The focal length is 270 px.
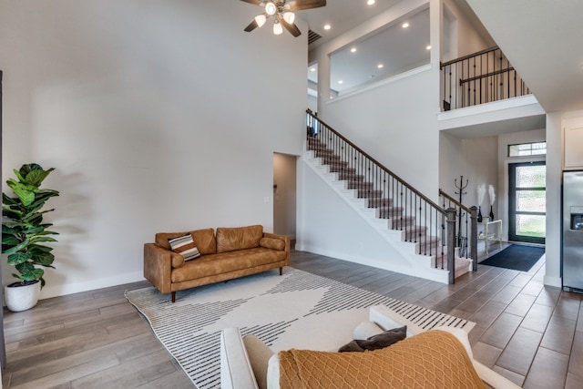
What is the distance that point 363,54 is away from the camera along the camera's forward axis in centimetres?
830

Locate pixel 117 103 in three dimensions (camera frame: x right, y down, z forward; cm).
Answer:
(-261, -137, 411)

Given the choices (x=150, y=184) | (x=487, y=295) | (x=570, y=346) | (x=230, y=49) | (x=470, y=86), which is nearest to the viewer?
(x=570, y=346)

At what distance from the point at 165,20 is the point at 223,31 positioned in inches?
42.9

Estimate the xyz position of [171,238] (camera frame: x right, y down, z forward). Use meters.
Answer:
(-1.74, 0.64, 3.97)

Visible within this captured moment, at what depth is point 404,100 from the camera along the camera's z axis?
5.91m

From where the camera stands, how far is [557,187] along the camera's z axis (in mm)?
4090

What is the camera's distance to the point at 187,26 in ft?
15.6

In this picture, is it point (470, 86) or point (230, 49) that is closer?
point (230, 49)

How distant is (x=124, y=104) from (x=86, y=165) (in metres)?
1.07

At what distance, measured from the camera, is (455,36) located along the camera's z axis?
6.19 metres

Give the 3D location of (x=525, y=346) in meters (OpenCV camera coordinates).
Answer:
(2.12, 1.38, 2.48)

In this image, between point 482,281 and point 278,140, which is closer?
point 482,281

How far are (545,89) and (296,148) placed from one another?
4.36 meters

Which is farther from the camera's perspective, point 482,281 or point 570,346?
point 482,281

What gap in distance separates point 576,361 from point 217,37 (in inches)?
253

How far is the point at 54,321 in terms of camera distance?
297 centimetres

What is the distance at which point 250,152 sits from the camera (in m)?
5.64

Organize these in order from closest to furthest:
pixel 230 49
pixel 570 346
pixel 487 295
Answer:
pixel 570 346
pixel 487 295
pixel 230 49

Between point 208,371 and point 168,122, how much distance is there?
152 inches

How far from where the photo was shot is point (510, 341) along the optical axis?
2570 mm

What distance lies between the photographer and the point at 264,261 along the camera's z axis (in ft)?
14.0

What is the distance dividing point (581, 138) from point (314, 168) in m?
4.34
